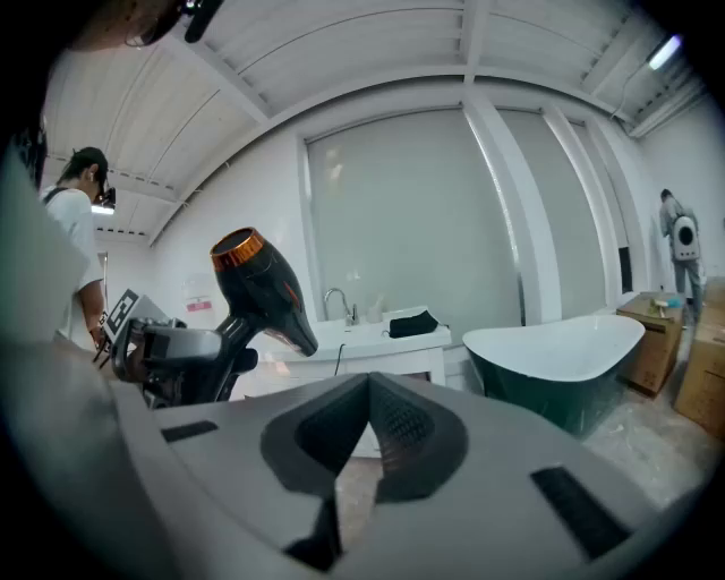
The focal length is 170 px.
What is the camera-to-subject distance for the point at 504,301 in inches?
42.39

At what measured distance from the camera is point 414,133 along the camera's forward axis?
3.819 feet

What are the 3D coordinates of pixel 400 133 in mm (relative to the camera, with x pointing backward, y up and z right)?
(-1188, 1358, 308)

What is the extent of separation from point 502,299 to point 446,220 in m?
0.73

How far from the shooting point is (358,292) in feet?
4.23

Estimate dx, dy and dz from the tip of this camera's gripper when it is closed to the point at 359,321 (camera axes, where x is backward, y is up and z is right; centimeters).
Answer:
(-100.4, -16.9, -3.0)

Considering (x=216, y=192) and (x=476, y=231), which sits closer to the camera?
(x=476, y=231)

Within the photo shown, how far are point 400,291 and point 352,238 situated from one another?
0.54 metres

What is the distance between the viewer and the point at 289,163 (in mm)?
1253

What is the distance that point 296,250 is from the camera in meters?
1.22

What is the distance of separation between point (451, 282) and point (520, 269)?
1.847 ft

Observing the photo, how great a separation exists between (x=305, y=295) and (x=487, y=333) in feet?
4.11

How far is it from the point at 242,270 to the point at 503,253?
149.5 centimetres

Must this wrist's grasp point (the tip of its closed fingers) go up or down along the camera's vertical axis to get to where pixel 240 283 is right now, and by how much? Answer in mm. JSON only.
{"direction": "up", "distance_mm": 57}

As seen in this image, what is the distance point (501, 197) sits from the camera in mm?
1029

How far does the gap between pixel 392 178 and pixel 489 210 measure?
79.8cm

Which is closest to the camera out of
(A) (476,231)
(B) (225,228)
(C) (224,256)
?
(C) (224,256)

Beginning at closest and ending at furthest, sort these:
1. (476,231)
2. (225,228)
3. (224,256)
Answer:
(224,256), (476,231), (225,228)

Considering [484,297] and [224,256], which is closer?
[224,256]

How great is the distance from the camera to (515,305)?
105.6 cm

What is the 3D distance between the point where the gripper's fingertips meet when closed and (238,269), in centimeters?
15.3

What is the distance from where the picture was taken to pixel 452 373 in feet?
3.31

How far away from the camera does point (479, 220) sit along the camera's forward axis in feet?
3.60

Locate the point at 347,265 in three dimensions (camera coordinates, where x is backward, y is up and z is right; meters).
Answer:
(-1.302, 0.167, -0.139)

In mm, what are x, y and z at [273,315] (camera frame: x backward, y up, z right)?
(-198, -35, -115)

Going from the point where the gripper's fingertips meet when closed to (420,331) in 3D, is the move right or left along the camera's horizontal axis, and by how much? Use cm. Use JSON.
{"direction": "right", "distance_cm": 24.4}
